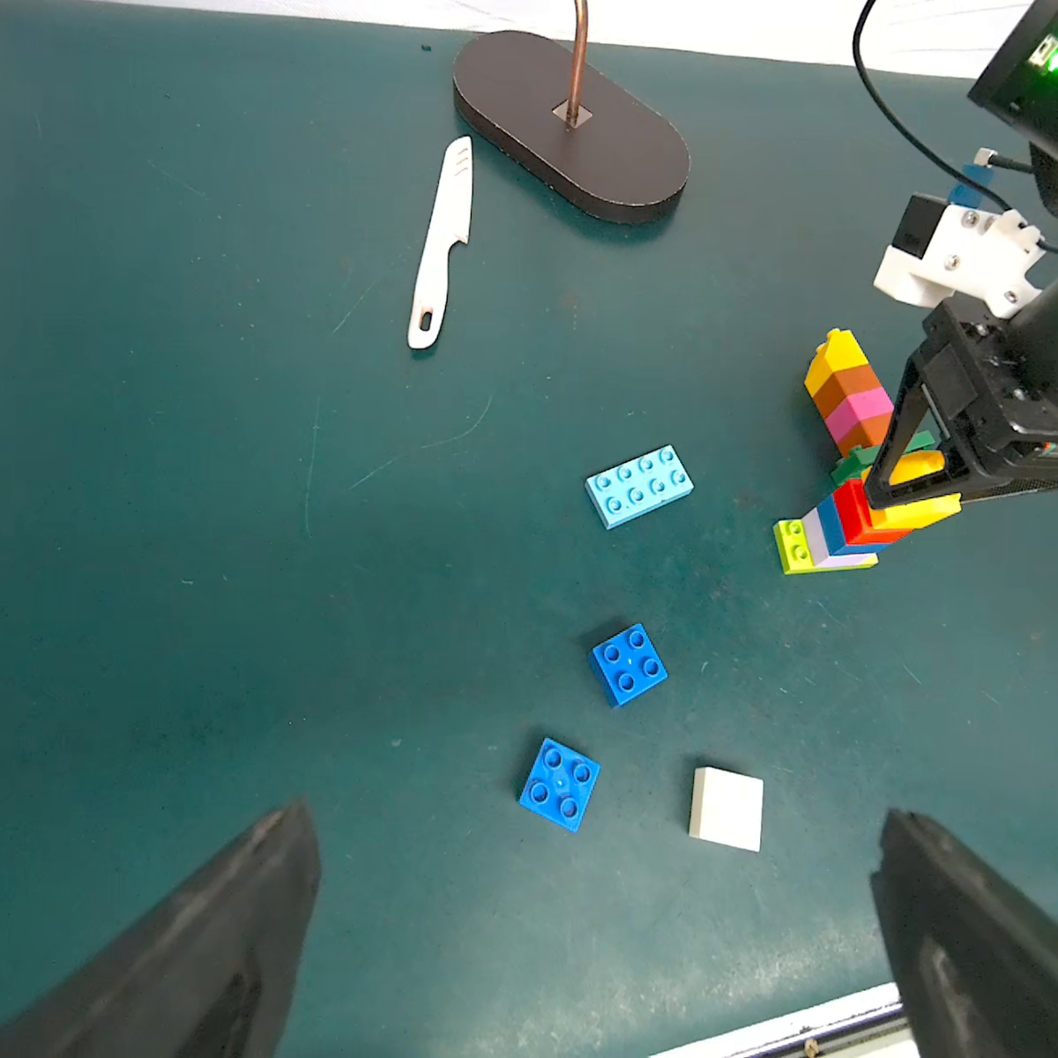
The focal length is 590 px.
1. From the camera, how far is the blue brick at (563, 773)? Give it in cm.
30.3 cm
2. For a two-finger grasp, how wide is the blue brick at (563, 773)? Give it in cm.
3.2 cm
